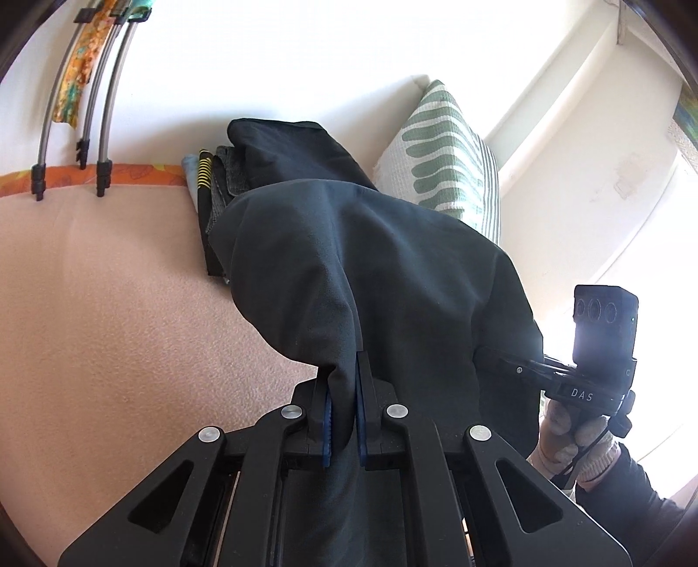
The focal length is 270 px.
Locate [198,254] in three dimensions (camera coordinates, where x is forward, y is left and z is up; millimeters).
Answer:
(264, 161, 38)

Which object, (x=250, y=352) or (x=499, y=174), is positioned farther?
(x=499, y=174)

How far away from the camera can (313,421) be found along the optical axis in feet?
0.249

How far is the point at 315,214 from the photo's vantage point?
117mm

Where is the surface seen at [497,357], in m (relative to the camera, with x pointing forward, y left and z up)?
(0.169, -0.114, -0.051)

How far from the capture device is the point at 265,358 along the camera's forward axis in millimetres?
232

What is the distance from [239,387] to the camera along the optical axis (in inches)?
7.85

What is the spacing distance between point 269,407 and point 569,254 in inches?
51.65

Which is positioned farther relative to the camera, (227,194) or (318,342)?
(227,194)

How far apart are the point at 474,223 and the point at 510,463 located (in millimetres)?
658

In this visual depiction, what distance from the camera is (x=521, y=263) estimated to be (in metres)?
1.042

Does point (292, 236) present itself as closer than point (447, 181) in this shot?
Yes

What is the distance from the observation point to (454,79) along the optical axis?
1.531ft

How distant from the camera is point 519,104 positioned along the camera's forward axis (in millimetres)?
646

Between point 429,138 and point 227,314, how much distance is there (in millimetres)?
507

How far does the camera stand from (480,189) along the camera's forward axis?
0.631m

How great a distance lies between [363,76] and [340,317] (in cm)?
50.4

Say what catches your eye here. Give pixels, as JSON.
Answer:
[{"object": "dark pants", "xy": [393, 271]}]
